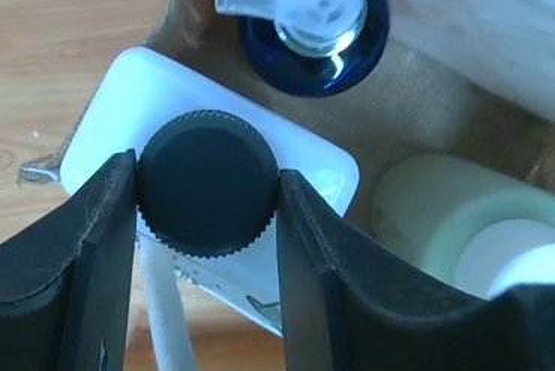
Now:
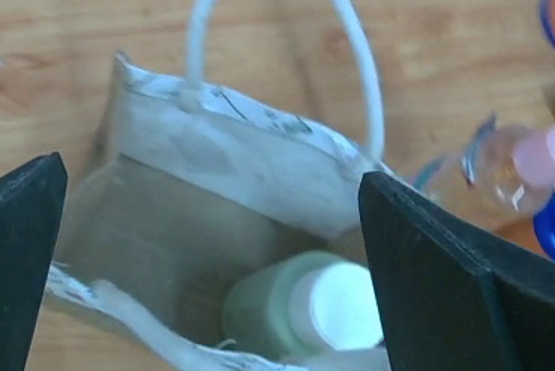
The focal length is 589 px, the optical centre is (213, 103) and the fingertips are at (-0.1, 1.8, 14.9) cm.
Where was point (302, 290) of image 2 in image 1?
[483, 259]
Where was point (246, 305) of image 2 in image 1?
[402, 229]
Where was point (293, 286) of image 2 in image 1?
[470, 237]
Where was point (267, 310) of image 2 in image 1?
[424, 258]
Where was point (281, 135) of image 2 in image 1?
out of view
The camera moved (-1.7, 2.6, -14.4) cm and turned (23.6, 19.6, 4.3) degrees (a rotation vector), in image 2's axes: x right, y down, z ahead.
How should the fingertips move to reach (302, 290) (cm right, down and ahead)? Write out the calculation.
Match in image 1: (483, 259)
Lens distortion: small
With the camera's turn undone = (483, 259) rotated by (-23.6, -19.6, -4.3) degrees = (314, 518)
Parallax in y = 518 − 290 = 228 px
Pixels from centre = 518 − 103 = 415 px
Depth = (focal length × move down − pixels from centre × move ahead) / parallax = (589 × 2.6 − 415 × (-14.4)) / 228 = (1531.4 − (-5976)) / 228 = 7507.4 / 228 = 32.9 cm
Right of the camera = (x − centre x) × depth / focal length = (302 − 213) × 32.9 / 589 = 5.0 cm
Down from the camera = (y − centre y) × depth / focal length = (290 − 103) × 32.9 / 589 = 10.4 cm
From the fingertips = (right, down, depth) − fingertips = (5.0, 10.4, 32.9) − (-0.1, 1.8, 14.9) = (5.1, 8.6, 18.0) cm
If I closed now, would that point be between the fingertips? no
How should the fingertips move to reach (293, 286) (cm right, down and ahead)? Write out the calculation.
Match in image 1: (470, 237)
Lens distortion: small
With the camera's turn undone = (470, 237) rotated by (-23.6, -19.6, -4.3) degrees = (297, 493)
Parallax in y = 493 − 286 = 207 px
Pixels from centre = 493 − 103 = 390 px
Depth = (focal length × move down − pixels from centre × move ahead) / parallax = (589 × 2.6 − 390 × (-14.4)) / 207 = (1531.4 − (-5616)) / 207 = 7147.4 / 207 = 34.5 cm
Right of the camera = (x − centre x) × depth / focal length = (293 − 213) × 34.5 / 589 = 4.7 cm
Down from the camera = (y − centre y) × depth / focal length = (286 − 103) × 34.5 / 589 = 10.7 cm
From the fingertips = (right, down, depth) − fingertips = (4.7, 10.7, 34.5) − (-0.1, 1.8, 14.9) = (4.8, 8.9, 19.6) cm
If I closed now, would that point be between the fingertips? no
